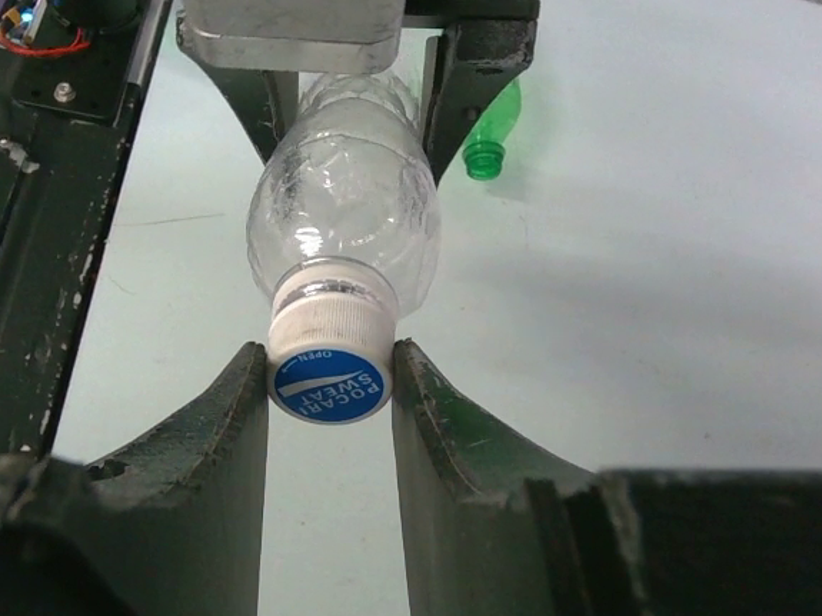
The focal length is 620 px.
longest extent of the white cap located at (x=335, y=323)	39mm
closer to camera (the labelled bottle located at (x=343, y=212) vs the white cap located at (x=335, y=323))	the white cap
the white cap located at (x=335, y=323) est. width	28mm
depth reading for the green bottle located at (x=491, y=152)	463mm
